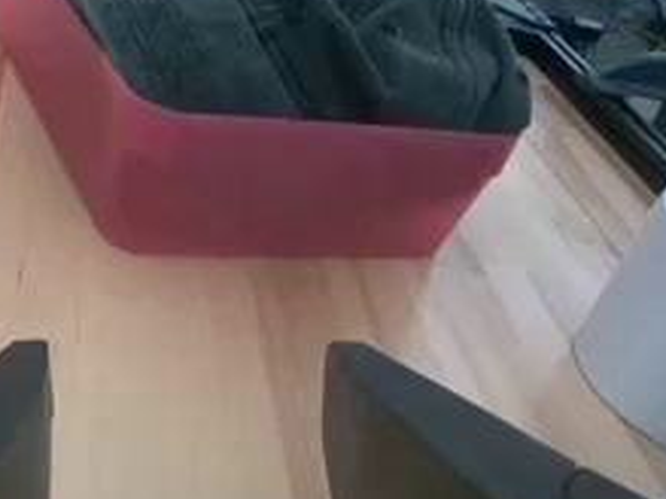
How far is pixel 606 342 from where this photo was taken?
42.5cm

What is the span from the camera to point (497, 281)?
475 millimetres

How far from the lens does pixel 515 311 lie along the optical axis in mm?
458

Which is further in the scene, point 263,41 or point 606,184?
point 606,184

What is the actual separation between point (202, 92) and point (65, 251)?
8.4cm

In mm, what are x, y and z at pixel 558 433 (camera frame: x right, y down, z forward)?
(79, 68, 393)

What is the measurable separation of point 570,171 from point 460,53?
20.4 cm

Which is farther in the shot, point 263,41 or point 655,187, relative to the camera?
point 655,187

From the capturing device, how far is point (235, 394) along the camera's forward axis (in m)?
0.340

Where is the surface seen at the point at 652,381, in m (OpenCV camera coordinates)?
(0.115, 0.049, 0.405)

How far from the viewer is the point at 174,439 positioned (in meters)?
0.311

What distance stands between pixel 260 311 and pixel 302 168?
2.32 inches

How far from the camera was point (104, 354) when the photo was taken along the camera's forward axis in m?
0.330

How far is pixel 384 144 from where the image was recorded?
404 mm

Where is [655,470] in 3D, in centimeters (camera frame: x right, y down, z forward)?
(11.4, 8.0, 39.7)

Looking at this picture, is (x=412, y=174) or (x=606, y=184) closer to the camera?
(x=412, y=174)

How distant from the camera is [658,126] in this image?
73.5 centimetres

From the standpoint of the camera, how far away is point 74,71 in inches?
15.58

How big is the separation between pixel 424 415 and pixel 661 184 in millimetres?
583

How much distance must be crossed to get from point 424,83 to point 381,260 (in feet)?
0.266

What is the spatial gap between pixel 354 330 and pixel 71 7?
0.176 m
